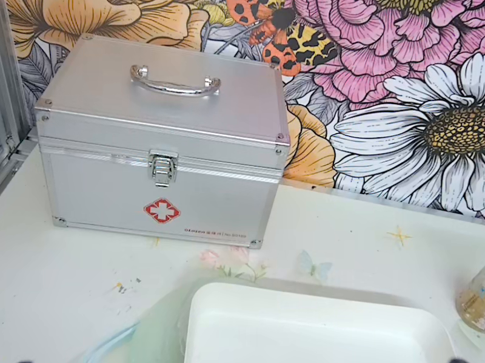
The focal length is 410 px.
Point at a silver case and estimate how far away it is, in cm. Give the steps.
Pixel: (110, 126)
Endpoints: (37, 125), (287, 155)
Size in pixels = √((287 - 37)² + (155 - 125)²) = 252 px
Physical size ≈ 24.8 cm
Depth = focal length × physical size / size in pixels = 410 × 24.8 / 252 = 40.3 cm
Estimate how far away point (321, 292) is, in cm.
48.2
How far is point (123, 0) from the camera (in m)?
0.501
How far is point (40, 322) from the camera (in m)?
0.404
